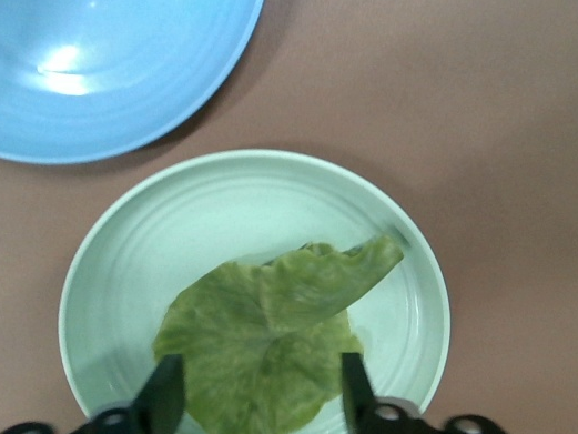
### Please give distance of pixel (297,394) from pixel (516,165).
Options: 16mm | 35mm | 77mm | 168mm
168mm

### Camera distance of pixel (37,181)?
Options: 220mm | 407mm
220mm

### What's the camera depth reading for pixel (440,29)?
Options: 208mm | 320mm | 136mm
208mm

### Estimate the true distance between pixel (440,29) and pixel (479,91).
Options: 70mm | 37mm
37mm

### Please determine how far apart pixel (69,414) and pixel (37,181) are.
Options: 1424mm | 305mm | 659mm | 141mm
141mm

### What's the range from the camera to pixel (69,414)?
Options: 256mm | 159mm
256mm

